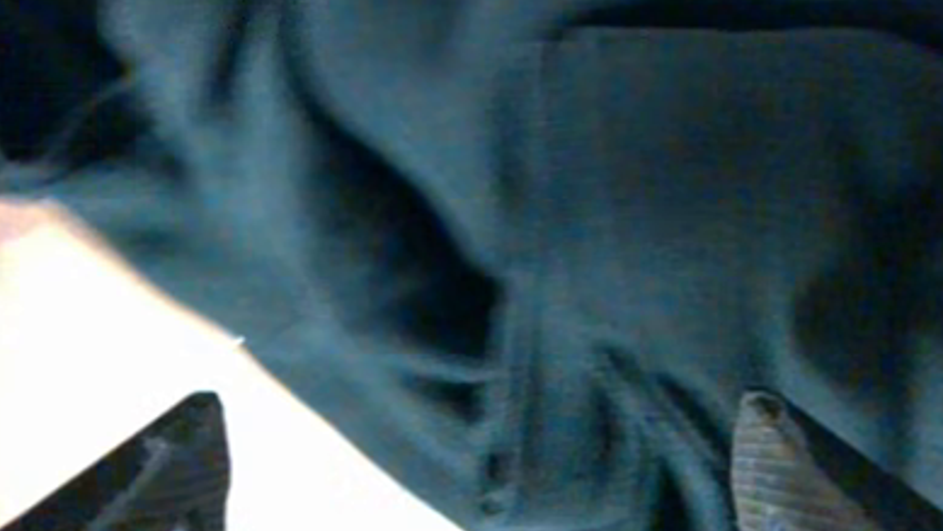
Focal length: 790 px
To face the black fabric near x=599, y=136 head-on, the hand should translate 18 millimeters to the right and 27 millimeters up.
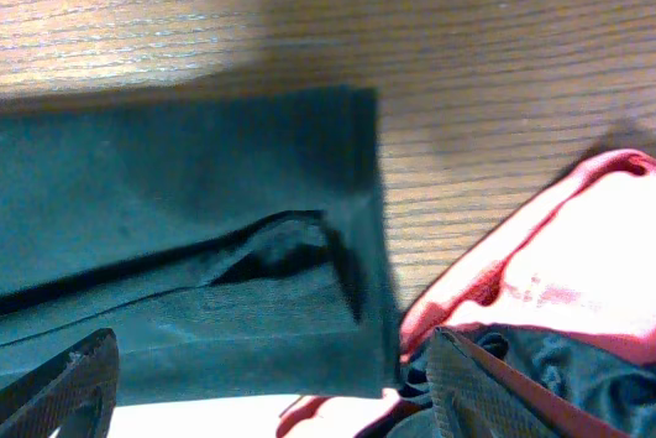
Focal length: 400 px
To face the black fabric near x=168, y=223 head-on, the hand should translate 39 millimeters to the left and 4 millimeters up.
